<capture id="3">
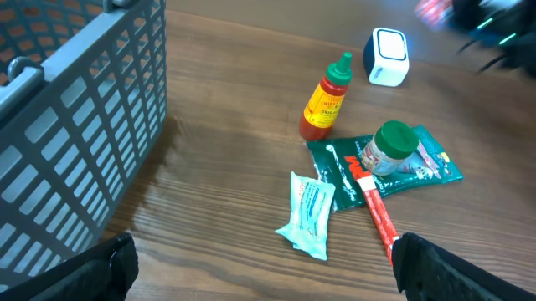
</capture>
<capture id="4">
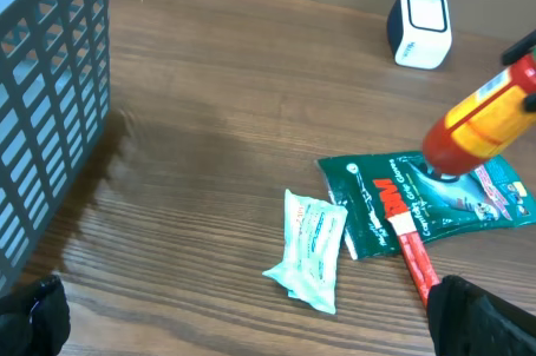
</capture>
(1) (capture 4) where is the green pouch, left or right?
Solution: right
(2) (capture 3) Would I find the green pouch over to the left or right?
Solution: right
